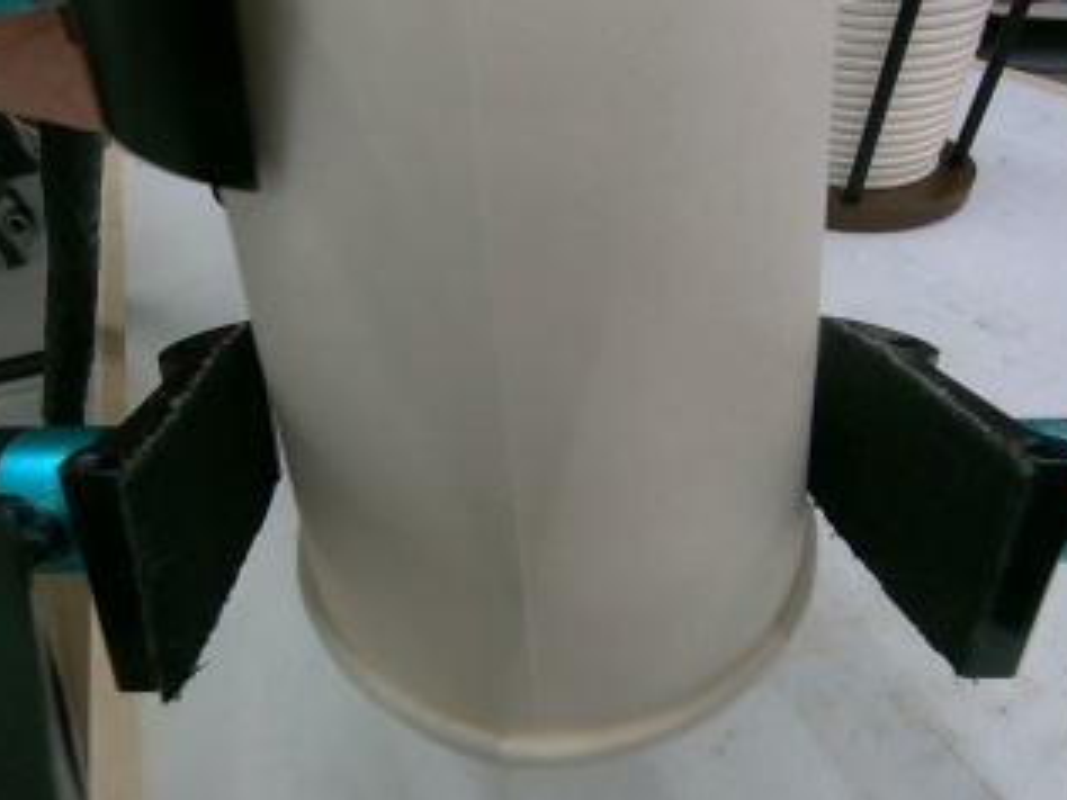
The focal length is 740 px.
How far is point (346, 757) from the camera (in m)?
0.164
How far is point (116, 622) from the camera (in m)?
0.074
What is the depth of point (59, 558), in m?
0.078
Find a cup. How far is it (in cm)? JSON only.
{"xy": [525, 376], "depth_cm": 6.8}
